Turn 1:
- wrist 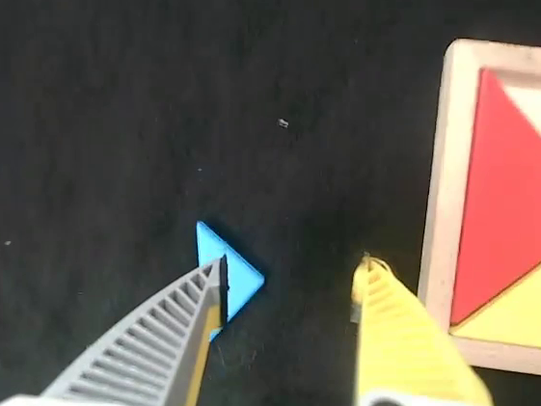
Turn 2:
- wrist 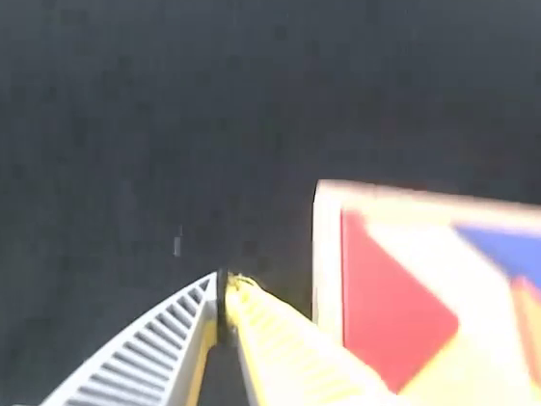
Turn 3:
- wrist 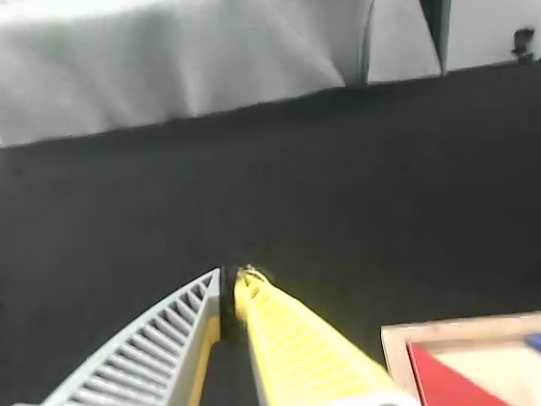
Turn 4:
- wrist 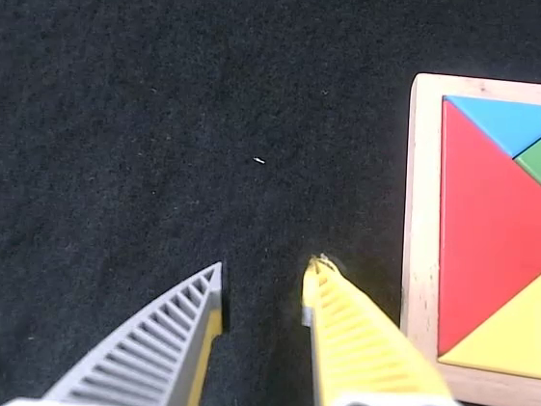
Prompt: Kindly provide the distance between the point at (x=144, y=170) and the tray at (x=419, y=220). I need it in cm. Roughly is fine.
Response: 10

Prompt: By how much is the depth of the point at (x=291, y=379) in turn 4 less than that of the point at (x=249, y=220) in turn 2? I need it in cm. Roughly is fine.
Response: 5

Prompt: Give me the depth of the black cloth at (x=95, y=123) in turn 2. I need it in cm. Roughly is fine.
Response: 21

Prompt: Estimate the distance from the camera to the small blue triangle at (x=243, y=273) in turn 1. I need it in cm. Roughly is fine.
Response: 17

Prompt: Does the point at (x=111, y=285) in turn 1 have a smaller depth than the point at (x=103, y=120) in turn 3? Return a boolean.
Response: true

